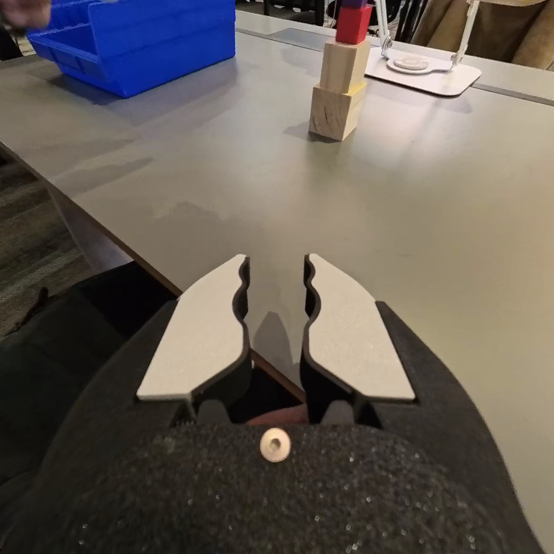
ok so point <242, 406> and the smaller plain wooden cube at <341, 64>, which one is further away from the camera in this shot
(a) point <242, 406>
(b) the smaller plain wooden cube at <341, 64>
b
How far into the scene is the grey table at <397, 236>, counting from the camera?
(a) 8.8 inches
(b) 18.5 inches
(c) 38.9 inches
a
The blue plastic bin at <138, 40> — depth?
(a) 13.9 inches
(b) 7.1 inches
(c) 3.6 inches
(d) 27.4 inches
a
Checking: how far is the largest plain wooden cube at <332, 113> from my camera right now?
(a) 7.1 inches
(b) 19.4 inches
(c) 11.8 inches
c
